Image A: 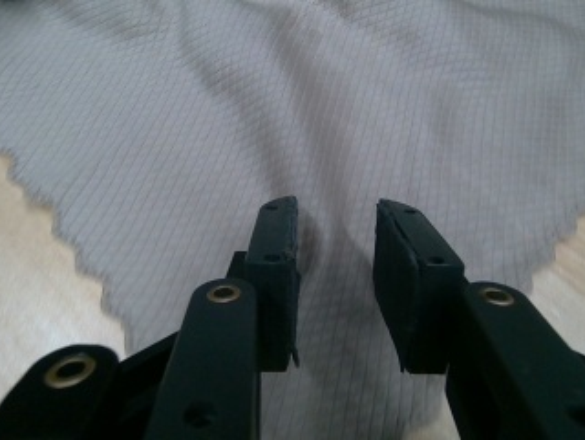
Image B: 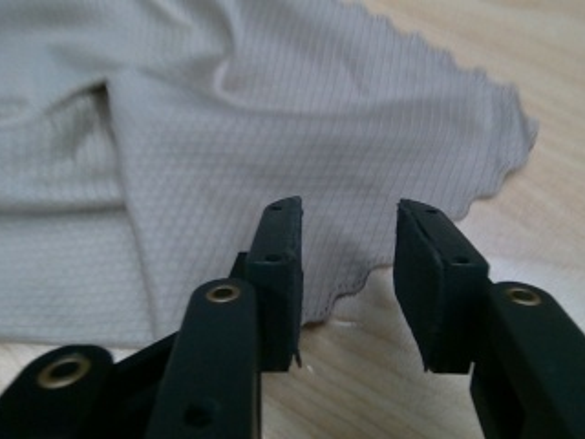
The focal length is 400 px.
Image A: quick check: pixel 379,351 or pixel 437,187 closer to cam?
Pixel 379,351 is nearer the lens.

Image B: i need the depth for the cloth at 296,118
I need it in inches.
Roughly 5.4 inches.

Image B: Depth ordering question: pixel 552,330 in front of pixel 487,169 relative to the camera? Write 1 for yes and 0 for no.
1

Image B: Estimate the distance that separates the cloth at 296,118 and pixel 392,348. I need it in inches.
Around 3.2 inches.

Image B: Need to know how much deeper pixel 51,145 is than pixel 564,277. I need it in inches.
Pixel 51,145 is 1.0 inches farther back.

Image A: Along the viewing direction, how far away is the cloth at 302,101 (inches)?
5.3 inches.

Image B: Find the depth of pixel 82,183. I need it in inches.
The camera is 5.0 inches from pixel 82,183.

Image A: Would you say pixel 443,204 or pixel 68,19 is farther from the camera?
Pixel 68,19, by depth.

